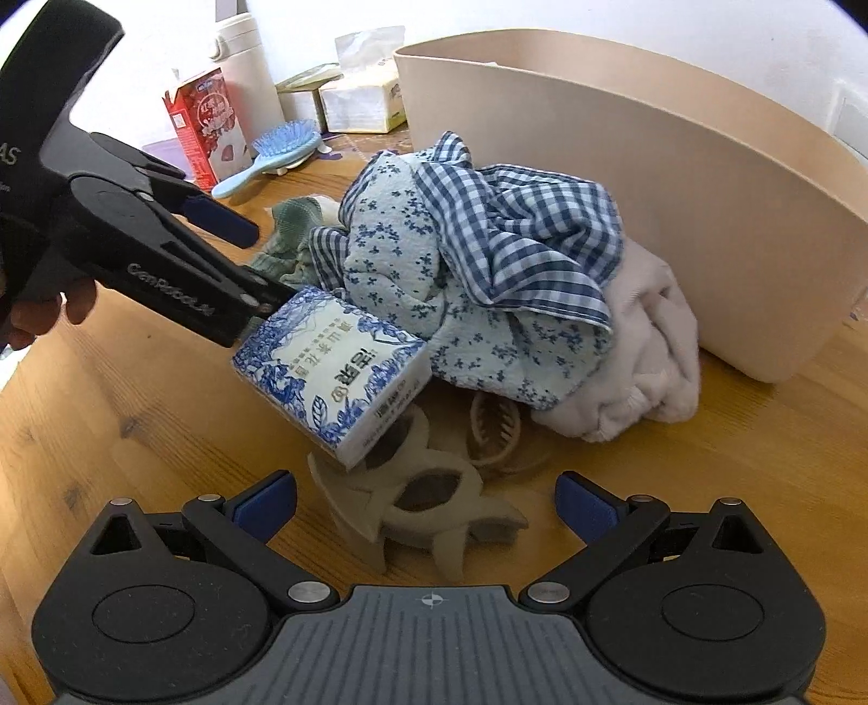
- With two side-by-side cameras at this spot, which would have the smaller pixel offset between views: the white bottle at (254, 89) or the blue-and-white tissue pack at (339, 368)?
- The white bottle.
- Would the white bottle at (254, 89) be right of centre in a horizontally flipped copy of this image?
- Yes.
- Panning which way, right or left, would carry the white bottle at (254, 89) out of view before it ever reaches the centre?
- Right.
